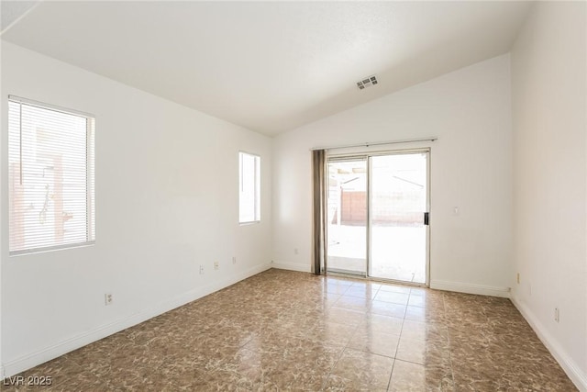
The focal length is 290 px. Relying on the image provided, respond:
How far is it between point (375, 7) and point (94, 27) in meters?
2.31

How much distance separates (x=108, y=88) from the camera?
116 inches

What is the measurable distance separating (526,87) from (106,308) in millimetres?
5227

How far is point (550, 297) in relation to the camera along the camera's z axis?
2.63 meters

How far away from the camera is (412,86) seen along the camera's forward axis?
4559mm

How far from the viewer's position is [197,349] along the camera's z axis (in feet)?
8.79

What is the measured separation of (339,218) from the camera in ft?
17.5

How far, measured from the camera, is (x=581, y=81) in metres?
2.09

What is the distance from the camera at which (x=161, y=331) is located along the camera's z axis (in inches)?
119

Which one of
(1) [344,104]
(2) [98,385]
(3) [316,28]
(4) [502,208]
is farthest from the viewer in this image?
(1) [344,104]

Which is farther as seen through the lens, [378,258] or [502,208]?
[378,258]

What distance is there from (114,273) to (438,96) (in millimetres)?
4921

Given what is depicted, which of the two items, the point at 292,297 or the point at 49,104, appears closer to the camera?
the point at 49,104

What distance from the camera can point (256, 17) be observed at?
2404 mm

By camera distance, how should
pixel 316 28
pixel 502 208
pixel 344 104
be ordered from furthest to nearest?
pixel 344 104 > pixel 502 208 > pixel 316 28

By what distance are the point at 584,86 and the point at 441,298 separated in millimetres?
2948

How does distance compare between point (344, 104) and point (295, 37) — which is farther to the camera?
point (344, 104)

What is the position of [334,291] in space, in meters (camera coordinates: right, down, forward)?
(0.62, 1.45, 4.34)

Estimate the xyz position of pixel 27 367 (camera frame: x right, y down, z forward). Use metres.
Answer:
(-2.18, 1.41, 2.35)

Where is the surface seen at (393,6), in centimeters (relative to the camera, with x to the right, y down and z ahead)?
(90, -169, 255)

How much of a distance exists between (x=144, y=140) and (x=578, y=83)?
13.2 ft

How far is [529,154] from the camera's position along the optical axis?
3215 mm

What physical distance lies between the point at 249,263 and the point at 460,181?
368 cm
